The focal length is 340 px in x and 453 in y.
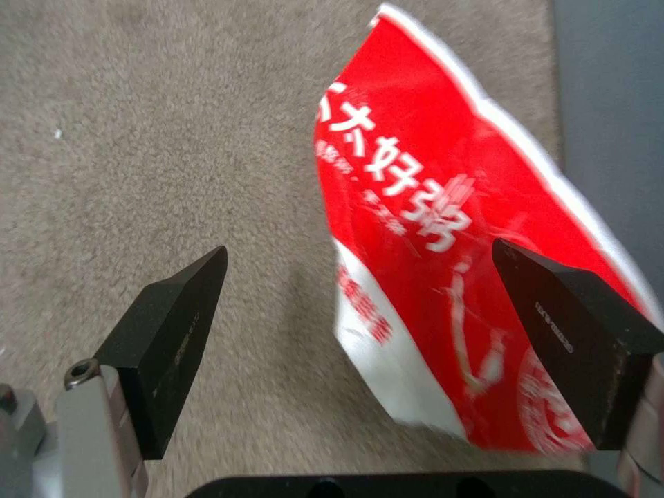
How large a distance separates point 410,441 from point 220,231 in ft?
0.430

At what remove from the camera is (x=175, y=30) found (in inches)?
8.05

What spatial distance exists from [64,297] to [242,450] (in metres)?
0.108

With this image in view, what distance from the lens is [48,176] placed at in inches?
7.05

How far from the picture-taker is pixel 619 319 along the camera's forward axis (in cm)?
8.3

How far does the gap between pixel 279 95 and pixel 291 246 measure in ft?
0.235

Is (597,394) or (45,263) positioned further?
(45,263)

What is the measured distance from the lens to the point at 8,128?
7.16 inches

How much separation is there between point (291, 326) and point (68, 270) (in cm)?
11.7

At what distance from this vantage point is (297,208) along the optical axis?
190mm

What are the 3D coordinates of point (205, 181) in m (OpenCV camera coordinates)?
(-0.072, -0.027, 0.188)

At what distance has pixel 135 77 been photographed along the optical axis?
7.70 inches

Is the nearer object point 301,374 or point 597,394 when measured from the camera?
point 597,394

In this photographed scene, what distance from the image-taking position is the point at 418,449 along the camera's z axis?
17.3 cm

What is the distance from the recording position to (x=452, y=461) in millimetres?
173

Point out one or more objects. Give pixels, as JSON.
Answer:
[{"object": "packet", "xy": [429, 228]}]

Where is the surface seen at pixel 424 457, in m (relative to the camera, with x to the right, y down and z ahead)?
(0.047, 0.082, 0.172)
